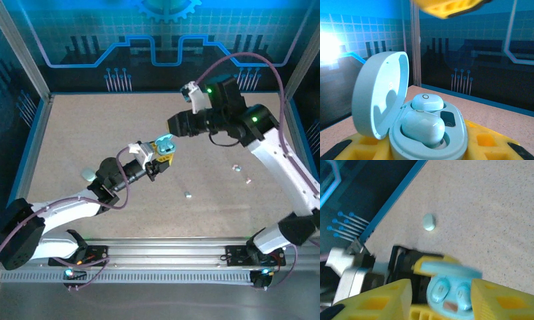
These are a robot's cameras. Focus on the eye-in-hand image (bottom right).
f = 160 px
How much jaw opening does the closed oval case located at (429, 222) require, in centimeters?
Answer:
roughly 4.4 centimeters
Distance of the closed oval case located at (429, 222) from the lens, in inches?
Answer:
The closed oval case located at (429, 222) sits about 21.7 inches away.
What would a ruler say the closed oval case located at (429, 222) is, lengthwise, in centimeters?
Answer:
I'd say 6.2 centimeters.
